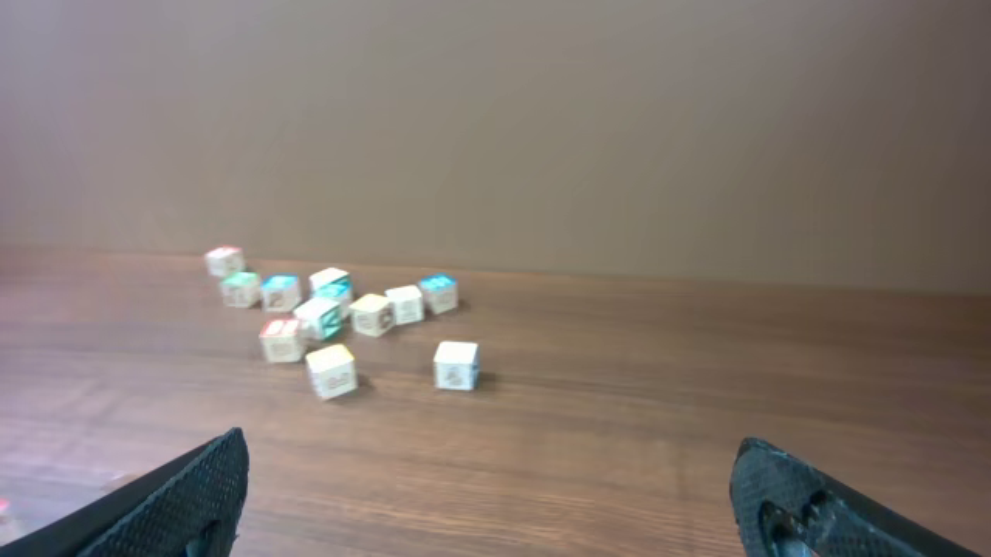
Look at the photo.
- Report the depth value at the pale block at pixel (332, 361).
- 408 millimetres
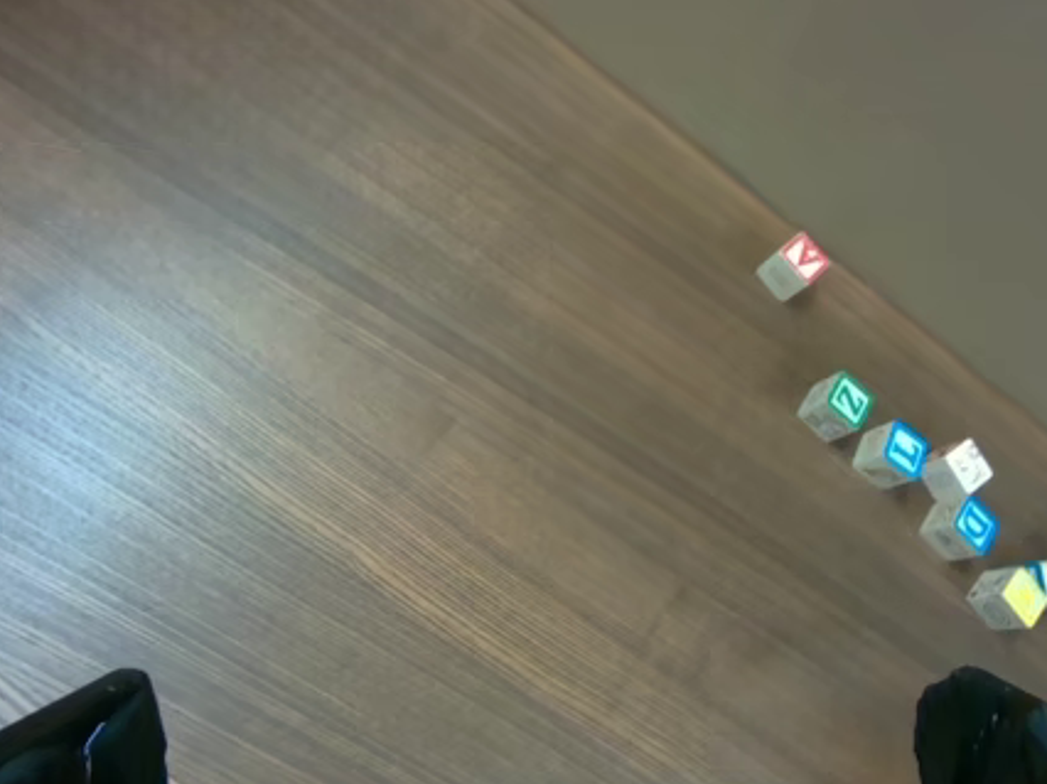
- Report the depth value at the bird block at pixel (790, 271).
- 538 millimetres
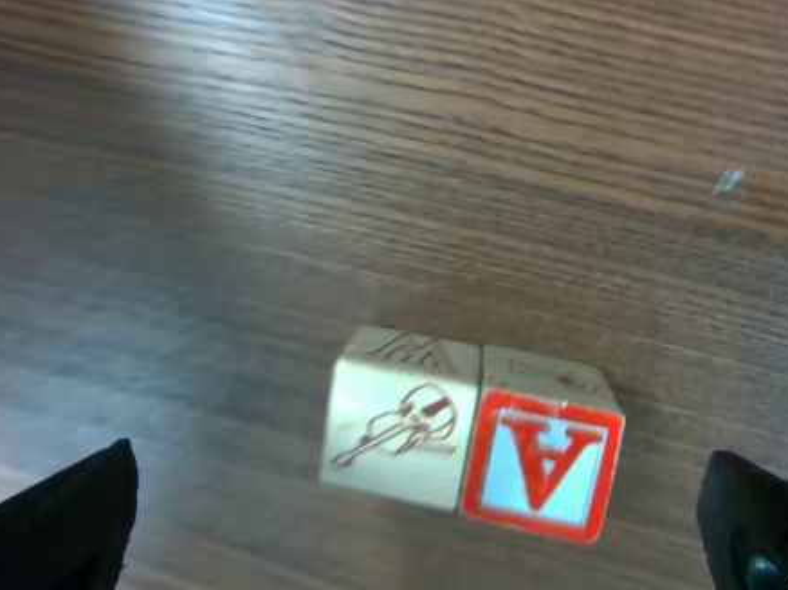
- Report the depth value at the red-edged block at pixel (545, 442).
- 123 millimetres
